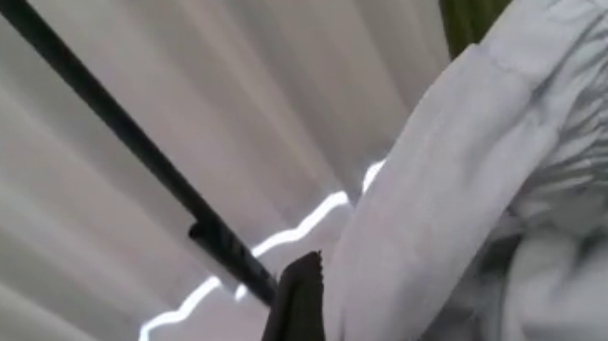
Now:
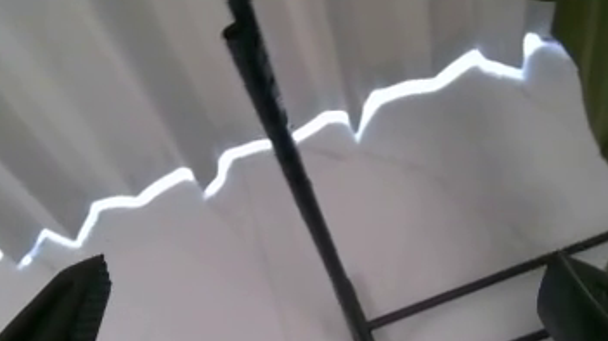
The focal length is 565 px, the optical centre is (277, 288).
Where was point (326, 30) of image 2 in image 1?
[308, 127]
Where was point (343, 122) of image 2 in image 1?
[348, 199]
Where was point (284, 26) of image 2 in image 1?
[270, 135]
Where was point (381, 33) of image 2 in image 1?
[361, 114]
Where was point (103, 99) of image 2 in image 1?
[127, 239]
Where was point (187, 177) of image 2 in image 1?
[216, 284]
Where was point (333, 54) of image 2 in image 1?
[321, 145]
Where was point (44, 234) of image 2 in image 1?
out of view
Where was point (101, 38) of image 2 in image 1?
[113, 192]
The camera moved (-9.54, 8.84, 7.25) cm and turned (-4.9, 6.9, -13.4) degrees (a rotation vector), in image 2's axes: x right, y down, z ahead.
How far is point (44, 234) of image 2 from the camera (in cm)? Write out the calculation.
In image 1: out of view, so can't triangulate
Depth by eye: about 152.8 cm
